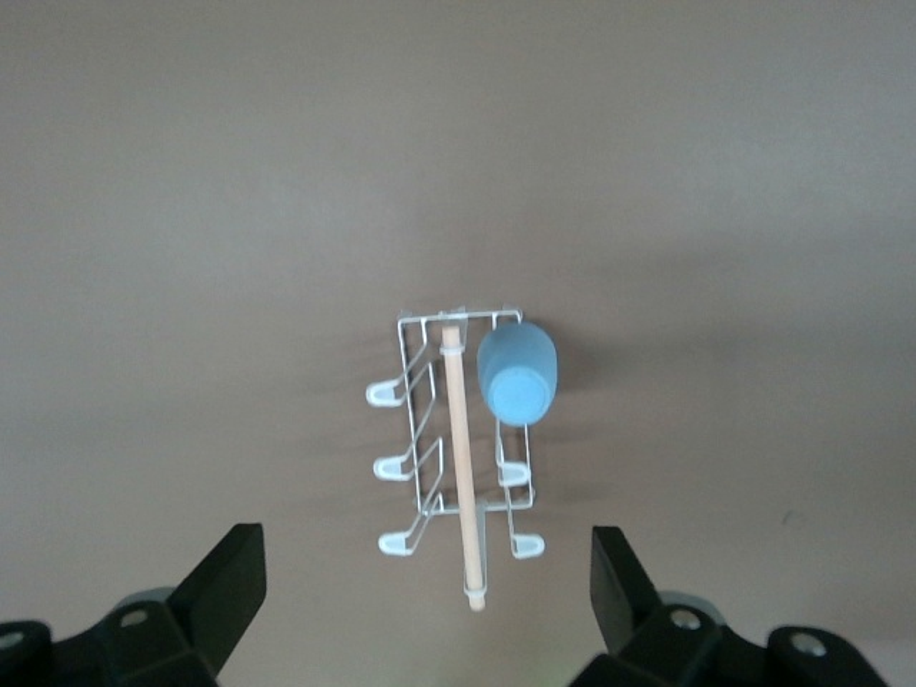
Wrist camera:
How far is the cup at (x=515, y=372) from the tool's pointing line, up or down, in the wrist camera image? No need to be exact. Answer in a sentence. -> On the wrist cam picture, the cup at (x=515, y=372) is away from where the fingers aim, vertically, by 2 cm up.
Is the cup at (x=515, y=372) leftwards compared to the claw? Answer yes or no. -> no
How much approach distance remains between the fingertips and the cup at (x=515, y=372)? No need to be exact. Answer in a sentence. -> To be level with the cup at (x=515, y=372), the gripper must still advance 29 cm.
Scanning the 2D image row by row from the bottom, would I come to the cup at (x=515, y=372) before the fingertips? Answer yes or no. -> No.
